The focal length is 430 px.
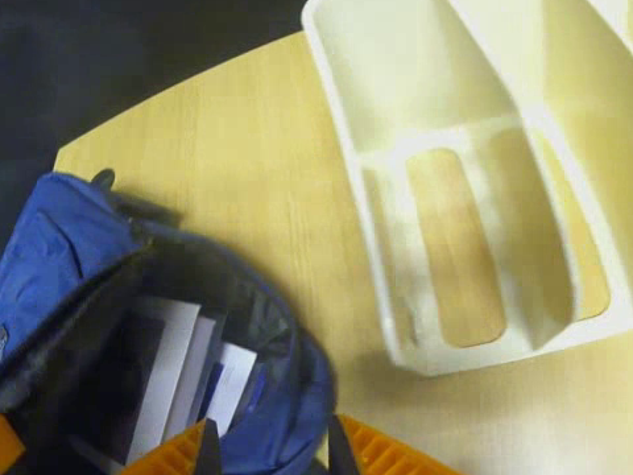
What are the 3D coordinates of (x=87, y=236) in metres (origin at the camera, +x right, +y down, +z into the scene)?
(-0.188, -0.001, 0.315)

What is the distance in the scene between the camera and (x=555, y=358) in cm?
25.7

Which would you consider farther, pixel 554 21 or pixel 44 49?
pixel 44 49

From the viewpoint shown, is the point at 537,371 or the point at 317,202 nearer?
the point at 537,371

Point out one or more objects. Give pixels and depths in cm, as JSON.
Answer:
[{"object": "bookshelf", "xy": [563, 155], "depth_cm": 30.1}, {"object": "bag", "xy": [50, 260], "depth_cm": 31.7}]

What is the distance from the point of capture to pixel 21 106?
0.46 metres

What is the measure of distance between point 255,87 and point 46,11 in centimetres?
27.1

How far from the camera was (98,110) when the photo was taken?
1.743ft

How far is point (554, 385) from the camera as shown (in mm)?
250

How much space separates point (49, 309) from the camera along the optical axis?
11.83 inches

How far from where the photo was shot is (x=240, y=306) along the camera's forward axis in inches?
12.36

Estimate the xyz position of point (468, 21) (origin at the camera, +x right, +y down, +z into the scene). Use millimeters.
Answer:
(107, -160, 235)

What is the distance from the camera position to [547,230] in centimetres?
28.7

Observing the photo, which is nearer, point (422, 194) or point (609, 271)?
point (609, 271)

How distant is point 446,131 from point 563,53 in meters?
0.13

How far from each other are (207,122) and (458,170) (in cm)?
30.2

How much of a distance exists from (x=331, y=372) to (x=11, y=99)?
559mm

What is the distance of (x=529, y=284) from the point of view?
0.28 meters
